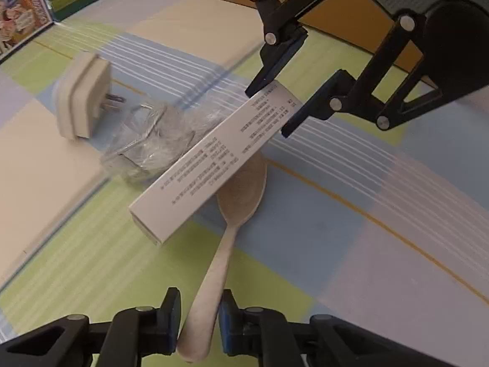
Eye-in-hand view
<question>Would the white carton seen at x=196, y=176 go between two walls 0.045m apart?</question>
<answer>yes</answer>
<question>How much distance separates the camera from the wooden spoon? [metres]</question>
<answer>0.202</answer>
<question>which one closer to camera, the white carton seen at x=196, y=176 or the cardboard box seen at x=366, y=24?</question>
<answer>white carton</answer>
